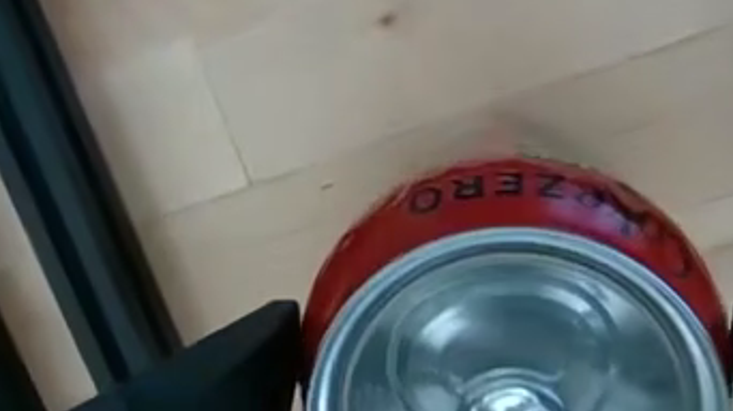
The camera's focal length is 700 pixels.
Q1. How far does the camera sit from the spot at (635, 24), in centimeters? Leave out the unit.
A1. 18.6

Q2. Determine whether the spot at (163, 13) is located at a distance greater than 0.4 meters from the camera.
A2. no

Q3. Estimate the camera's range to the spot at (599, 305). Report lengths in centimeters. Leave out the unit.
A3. 9.2

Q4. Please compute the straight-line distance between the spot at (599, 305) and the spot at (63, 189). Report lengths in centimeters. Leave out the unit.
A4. 17.0

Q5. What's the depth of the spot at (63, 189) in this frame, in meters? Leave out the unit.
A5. 0.212

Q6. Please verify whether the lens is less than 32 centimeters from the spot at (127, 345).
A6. yes

